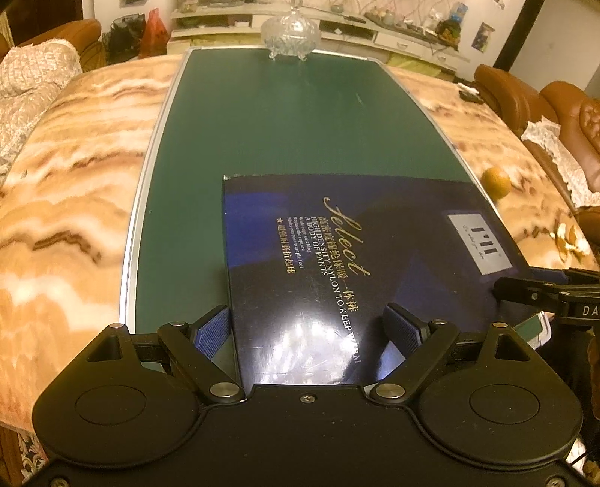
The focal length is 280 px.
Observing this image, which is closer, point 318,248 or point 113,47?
point 318,248

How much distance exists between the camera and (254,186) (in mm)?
193

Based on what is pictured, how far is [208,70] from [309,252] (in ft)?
1.866

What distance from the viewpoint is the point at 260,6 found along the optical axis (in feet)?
4.685

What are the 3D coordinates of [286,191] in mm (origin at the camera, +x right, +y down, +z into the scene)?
(-14, -35, 194)

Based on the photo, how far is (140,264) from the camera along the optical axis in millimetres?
266

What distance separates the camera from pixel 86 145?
35.9cm

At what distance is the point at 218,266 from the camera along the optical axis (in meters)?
0.285

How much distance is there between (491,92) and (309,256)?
1.820m

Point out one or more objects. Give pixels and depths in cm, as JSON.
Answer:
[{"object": "flat dark blue box", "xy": [338, 255], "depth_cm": 16.9}, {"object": "green board", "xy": [281, 131], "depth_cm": 42.6}]

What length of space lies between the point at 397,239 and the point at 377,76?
25.79 inches

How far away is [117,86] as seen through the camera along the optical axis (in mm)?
473

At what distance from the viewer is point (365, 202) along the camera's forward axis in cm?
20.2

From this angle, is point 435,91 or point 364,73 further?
point 435,91

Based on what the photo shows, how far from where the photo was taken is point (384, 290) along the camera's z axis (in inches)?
6.33

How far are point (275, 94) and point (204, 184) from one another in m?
0.271

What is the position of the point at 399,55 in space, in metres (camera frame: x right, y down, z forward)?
(0.751, -1.510, 1.824)
